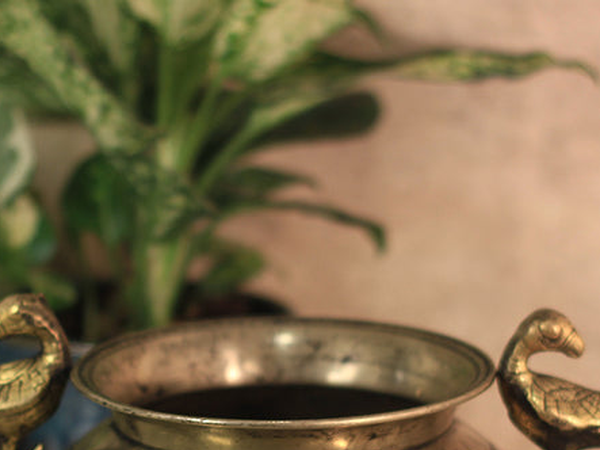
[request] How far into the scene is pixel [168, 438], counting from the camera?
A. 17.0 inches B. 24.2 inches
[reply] B. 24.2 inches
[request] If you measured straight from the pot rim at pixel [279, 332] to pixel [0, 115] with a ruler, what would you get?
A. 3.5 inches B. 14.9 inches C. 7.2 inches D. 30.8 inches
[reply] C. 7.2 inches
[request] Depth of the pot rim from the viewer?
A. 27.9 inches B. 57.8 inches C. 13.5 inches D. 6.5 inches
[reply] A. 27.9 inches
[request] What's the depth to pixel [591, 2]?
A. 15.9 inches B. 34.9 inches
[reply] B. 34.9 inches
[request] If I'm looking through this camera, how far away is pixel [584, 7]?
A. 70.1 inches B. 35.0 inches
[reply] B. 35.0 inches
